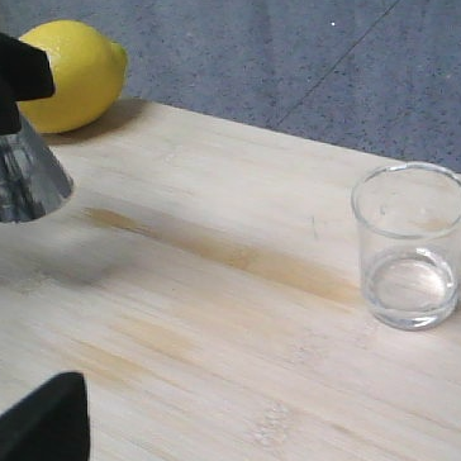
Tell me the along-axis distance from the gripper's tips to the lemon at pixel (89, 62).
0.308m.
The lemon at pixel (89, 62) is to the right of the end effector, true? (Y/N)
N.
Up or down, and how much, to bring the fingers in line with the lemon at pixel (89, 62) in the wrist camera picture?
Up: 0.041m.
